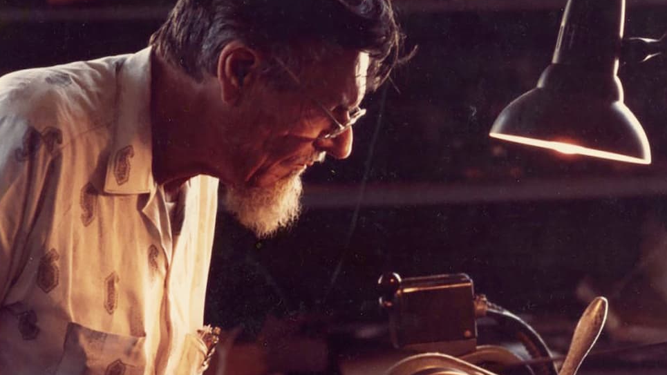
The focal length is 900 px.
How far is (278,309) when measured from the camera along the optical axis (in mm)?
2500

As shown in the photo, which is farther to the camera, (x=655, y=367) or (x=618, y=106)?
(x=655, y=367)

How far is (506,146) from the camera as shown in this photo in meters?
2.46

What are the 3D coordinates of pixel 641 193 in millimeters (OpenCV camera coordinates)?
(839, 17, 2445)

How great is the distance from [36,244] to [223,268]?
4.43ft

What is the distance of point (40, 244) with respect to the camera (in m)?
1.19

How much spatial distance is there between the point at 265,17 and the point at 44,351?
56 centimetres

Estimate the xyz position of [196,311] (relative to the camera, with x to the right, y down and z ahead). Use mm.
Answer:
(-242, 220, 1592)

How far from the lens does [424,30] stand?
8.18 ft

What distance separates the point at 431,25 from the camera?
2.51 metres

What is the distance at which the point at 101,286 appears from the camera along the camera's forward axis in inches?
50.5

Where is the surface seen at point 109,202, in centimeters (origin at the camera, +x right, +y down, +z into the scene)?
(-32, 2, 130)

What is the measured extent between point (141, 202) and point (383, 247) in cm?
132

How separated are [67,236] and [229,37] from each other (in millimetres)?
367

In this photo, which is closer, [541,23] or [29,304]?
[29,304]

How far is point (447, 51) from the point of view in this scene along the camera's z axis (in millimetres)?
2532

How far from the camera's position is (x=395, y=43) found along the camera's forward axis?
1.43 metres

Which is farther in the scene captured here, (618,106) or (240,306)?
(240,306)

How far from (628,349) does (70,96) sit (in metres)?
0.85

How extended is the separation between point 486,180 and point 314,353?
663mm

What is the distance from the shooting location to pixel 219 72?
52.1 inches
